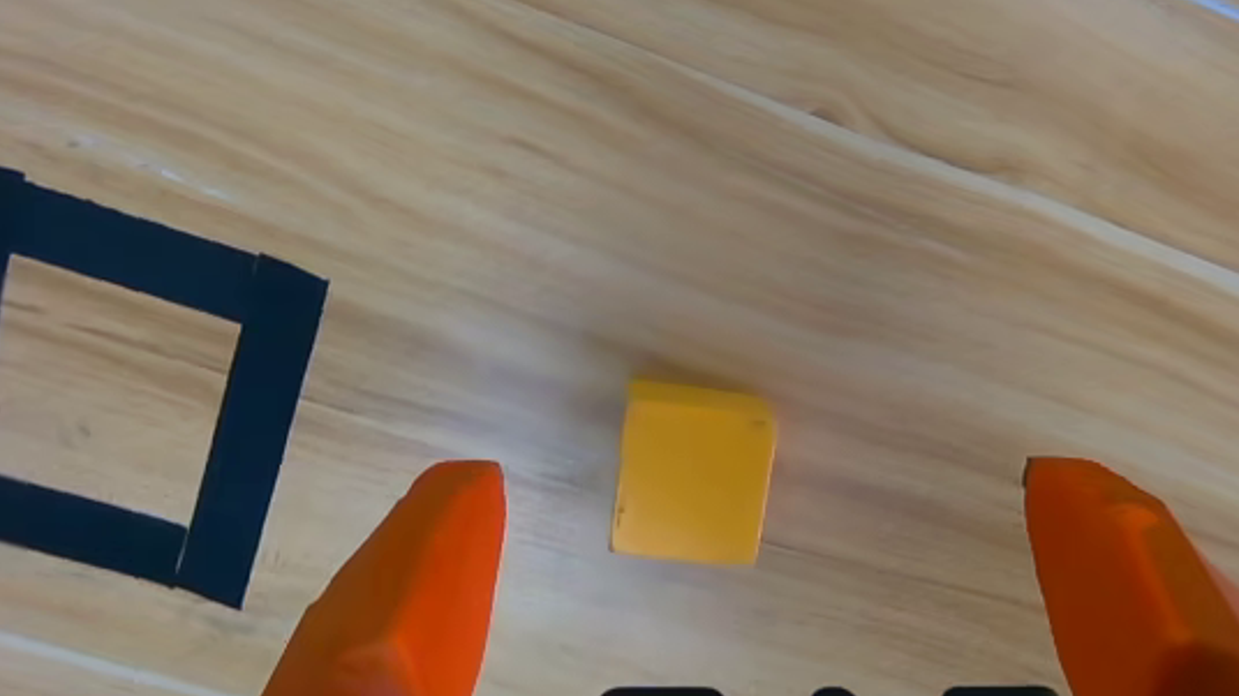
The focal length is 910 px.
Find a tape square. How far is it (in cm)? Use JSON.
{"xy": [250, 428], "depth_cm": 25.8}
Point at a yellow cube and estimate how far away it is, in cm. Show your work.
Pixel: (692, 470)
Edges: (619, 464), (768, 483)
Apparent size = √((768 − 619)² + (483 − 464)²) = 150 px
True size ≈ 3.8 cm
Distance = focal length × true size / apparent size = 910 × 3.8 / 150 = 23.1 cm
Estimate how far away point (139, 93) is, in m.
0.24
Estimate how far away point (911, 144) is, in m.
0.26
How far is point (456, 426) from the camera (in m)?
0.26
